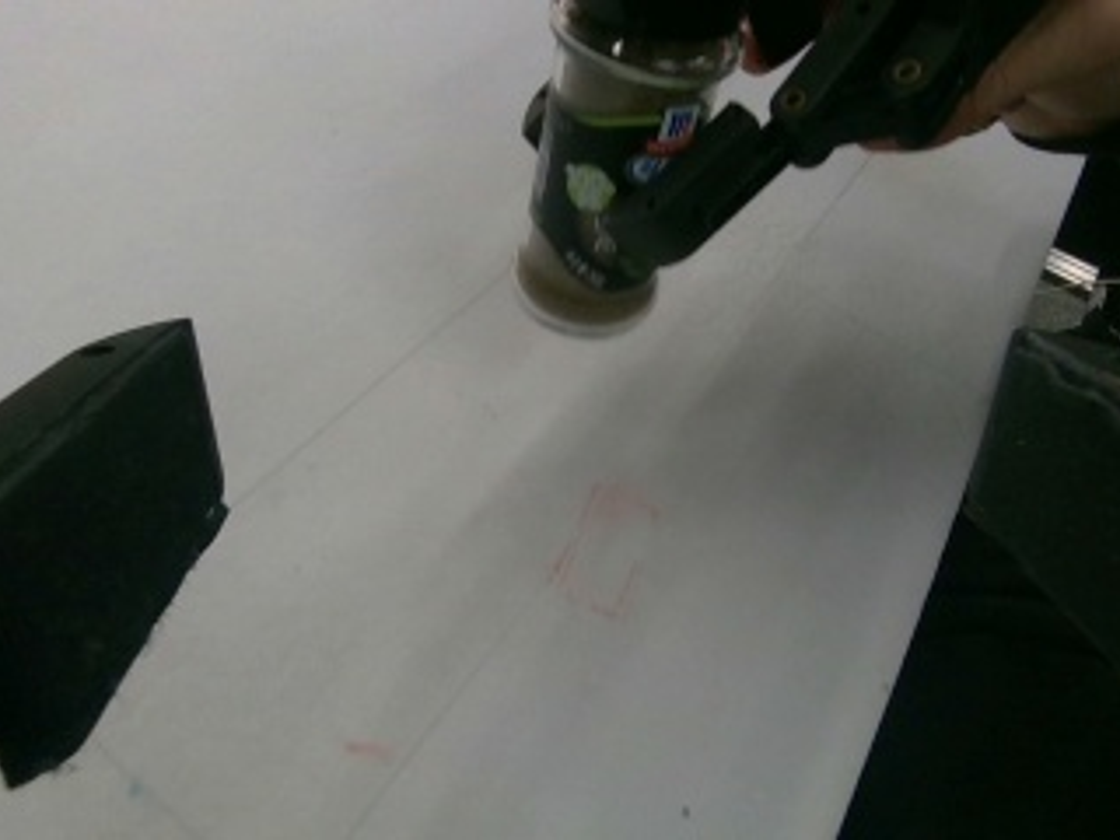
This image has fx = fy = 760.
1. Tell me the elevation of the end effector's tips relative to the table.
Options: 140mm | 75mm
140mm
